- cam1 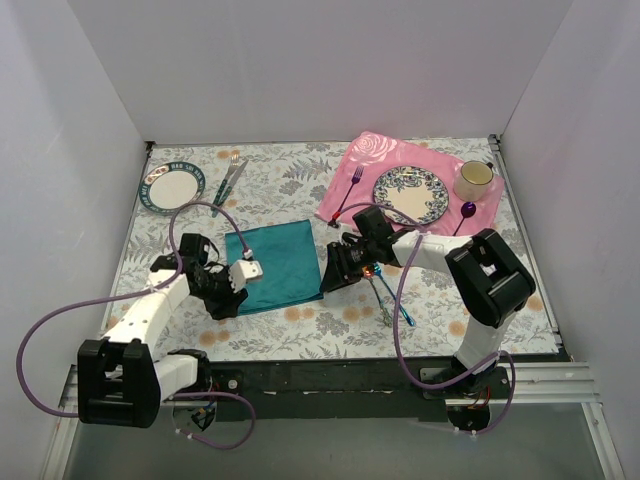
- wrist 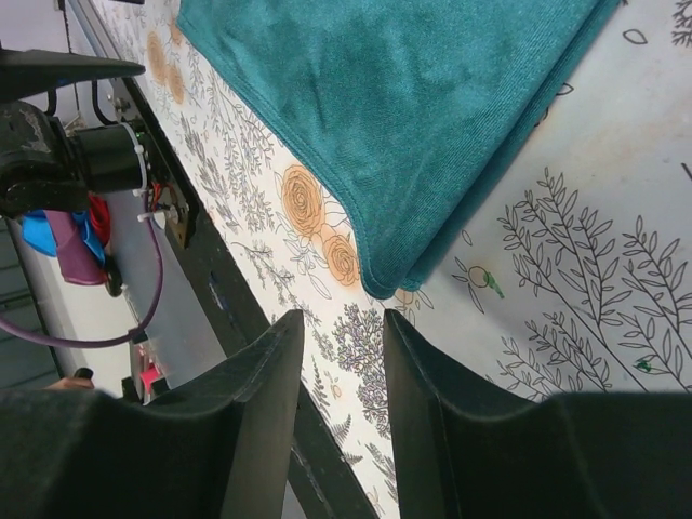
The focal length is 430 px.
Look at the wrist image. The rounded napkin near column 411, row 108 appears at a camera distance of 15.0 cm.
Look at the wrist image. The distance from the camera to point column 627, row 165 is 10.7 cm.
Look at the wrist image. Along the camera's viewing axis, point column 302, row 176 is 22.4 cm out.
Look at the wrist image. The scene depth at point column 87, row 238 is 72.7 cm.
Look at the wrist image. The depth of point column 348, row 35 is 16.6 cm.
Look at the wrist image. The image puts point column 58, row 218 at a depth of 69.8 cm.
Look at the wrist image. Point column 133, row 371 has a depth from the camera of 89.8 cm.
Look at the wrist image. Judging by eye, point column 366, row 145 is 17.3 cm from the camera.
